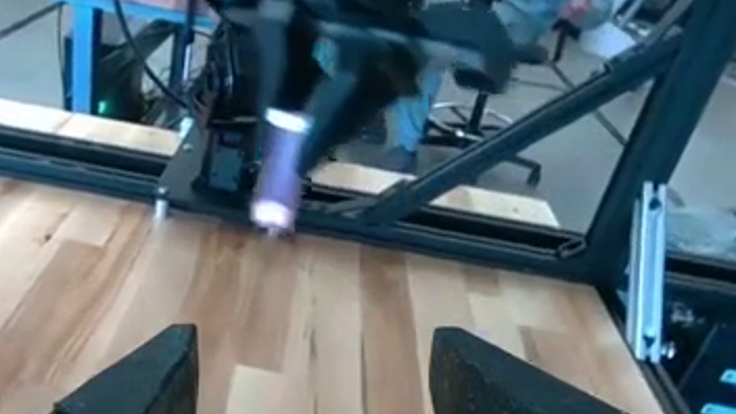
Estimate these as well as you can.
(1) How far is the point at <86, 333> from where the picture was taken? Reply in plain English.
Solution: The estimated depth of the point at <86, 333> from the camera is 44.9 centimetres.
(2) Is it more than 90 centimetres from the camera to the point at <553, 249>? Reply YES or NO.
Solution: NO.
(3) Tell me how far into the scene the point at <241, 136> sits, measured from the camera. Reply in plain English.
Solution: Measured from the camera, the point at <241, 136> is 60.7 centimetres away.
